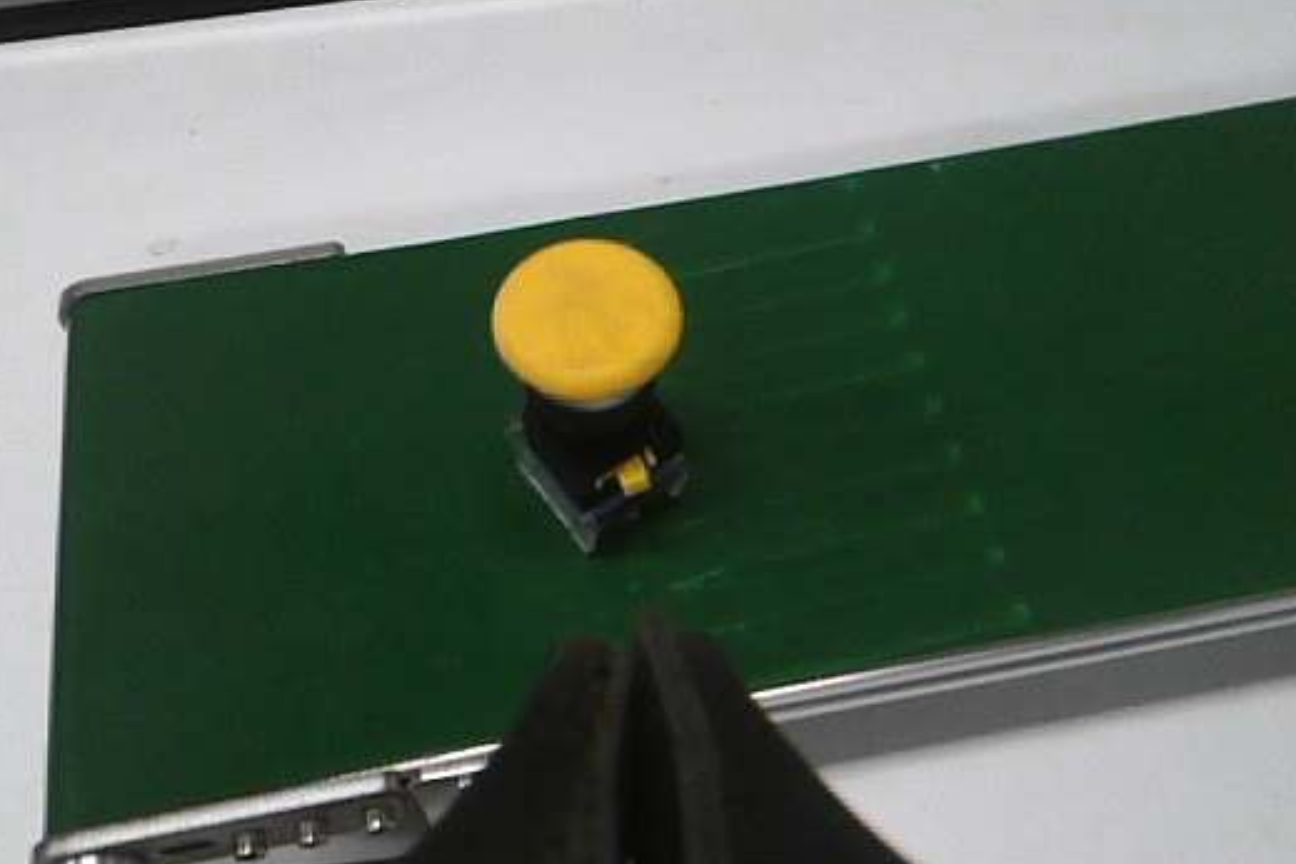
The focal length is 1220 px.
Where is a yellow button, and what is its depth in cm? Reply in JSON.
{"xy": [588, 315], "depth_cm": 24.5}
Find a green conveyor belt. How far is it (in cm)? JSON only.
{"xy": [1070, 380], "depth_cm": 32.1}
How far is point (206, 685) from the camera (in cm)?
28.5
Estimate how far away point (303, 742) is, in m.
0.278
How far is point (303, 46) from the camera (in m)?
0.485
